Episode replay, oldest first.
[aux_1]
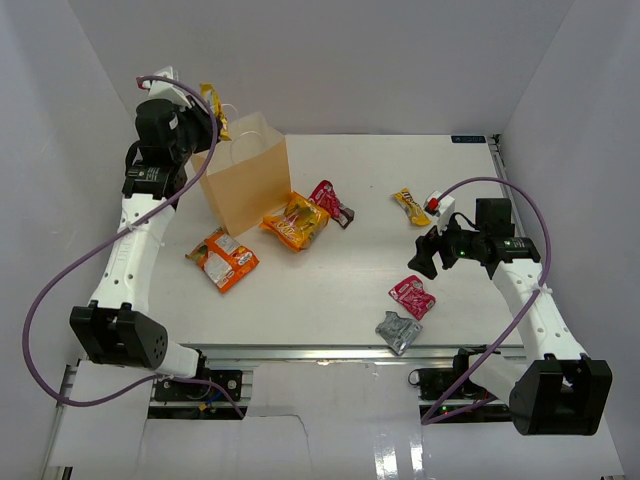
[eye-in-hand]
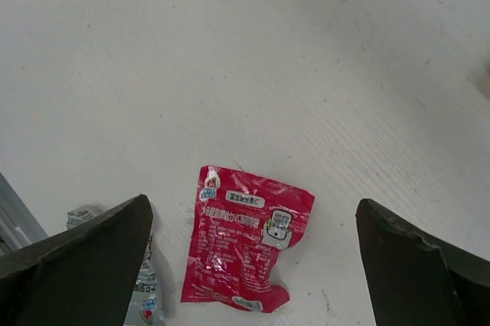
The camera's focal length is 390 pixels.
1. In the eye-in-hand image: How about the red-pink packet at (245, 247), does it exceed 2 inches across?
Yes.
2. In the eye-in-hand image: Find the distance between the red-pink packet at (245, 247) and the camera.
10.8 inches.
